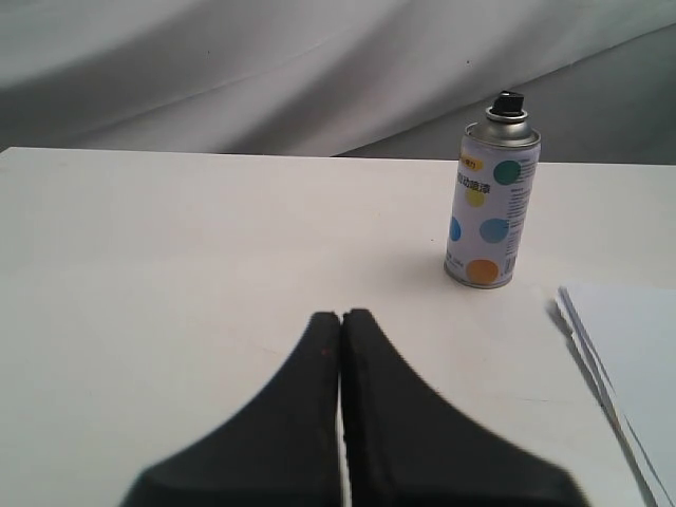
<question>Range to pixel column 472, row 107?
(1) 42.4 cm
(2) 90.2 cm</question>
<answer>2</answer>
<question>Measure how much further back pixel column 68, row 156 is relative to pixel column 105, row 464.
(1) 18.7 cm
(2) 40.2 cm
(3) 86.6 cm</question>
<answer>2</answer>
<question>whats closer to the camera pixel column 93, row 292 or pixel column 635, row 464
(1) pixel column 635, row 464
(2) pixel column 93, row 292</question>
<answer>1</answer>
<question>Need depth of pixel column 280, row 182 from the camera.
(1) 44.4 cm
(2) 64.0 cm
(3) 132.8 cm
(4) 92.2 cm</question>
<answer>2</answer>
<question>Checking: how far is pixel column 118, row 206 from my camera right now?
(1) 58.1 cm
(2) 35.9 cm</question>
<answer>1</answer>
